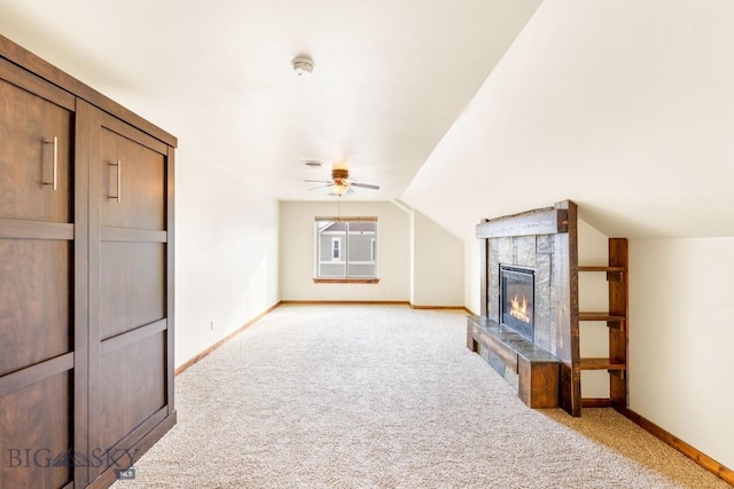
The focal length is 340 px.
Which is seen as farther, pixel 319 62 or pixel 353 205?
pixel 353 205

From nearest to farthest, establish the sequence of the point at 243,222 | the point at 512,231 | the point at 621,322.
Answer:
the point at 621,322 < the point at 512,231 < the point at 243,222

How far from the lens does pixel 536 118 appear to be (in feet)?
6.69

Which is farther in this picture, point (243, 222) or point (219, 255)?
point (243, 222)

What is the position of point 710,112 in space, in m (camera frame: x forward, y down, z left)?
(1.35, -0.53, -1.38)

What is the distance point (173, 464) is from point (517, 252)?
3.44 m

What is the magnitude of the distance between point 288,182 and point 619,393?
188 inches

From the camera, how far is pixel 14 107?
1.37 meters

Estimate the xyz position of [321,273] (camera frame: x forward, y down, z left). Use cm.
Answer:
(789, 67, 106)

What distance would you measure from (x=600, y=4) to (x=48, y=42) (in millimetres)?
2479

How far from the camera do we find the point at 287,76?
6.50 ft

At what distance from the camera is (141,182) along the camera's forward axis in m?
2.13

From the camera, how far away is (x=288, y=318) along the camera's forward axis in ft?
20.1

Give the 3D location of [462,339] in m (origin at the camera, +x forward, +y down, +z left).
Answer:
(4.80, 1.35, -1.36)

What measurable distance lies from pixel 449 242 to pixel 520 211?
11.5ft

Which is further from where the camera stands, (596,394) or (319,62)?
(596,394)

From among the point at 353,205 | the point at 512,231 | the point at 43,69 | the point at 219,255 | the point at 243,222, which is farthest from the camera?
the point at 353,205

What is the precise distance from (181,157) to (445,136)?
272 cm

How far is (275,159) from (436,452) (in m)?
3.31

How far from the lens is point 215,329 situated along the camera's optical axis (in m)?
4.35

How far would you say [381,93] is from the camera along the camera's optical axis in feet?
7.23

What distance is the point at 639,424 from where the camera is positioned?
2562mm

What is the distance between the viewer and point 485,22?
1485 mm
